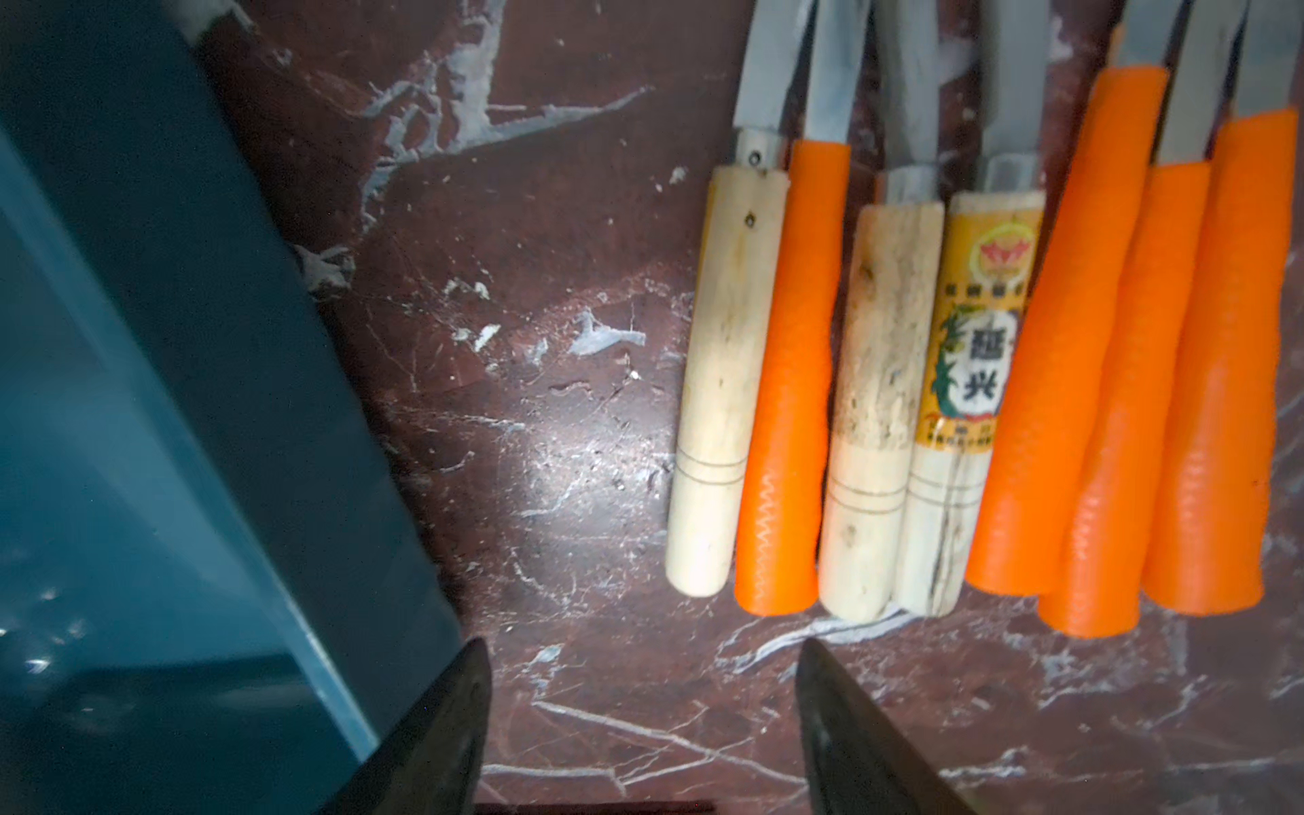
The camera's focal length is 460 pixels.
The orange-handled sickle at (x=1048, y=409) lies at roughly 5.3 in from the camera.
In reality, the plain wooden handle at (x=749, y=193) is 0.9 in wide.
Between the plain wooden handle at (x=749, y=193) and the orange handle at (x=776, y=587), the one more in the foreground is the plain wooden handle.
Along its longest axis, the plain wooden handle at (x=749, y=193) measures 5.0 in.
